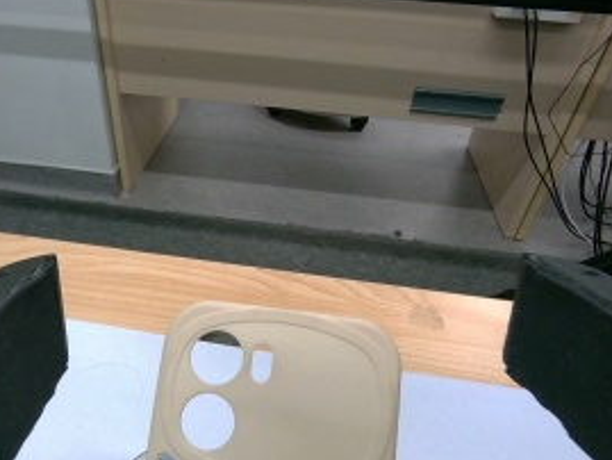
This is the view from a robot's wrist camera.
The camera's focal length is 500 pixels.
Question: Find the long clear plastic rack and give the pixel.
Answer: long clear plastic rack not visible

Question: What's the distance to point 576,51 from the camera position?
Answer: 119.1 centimeters

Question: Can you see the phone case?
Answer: yes

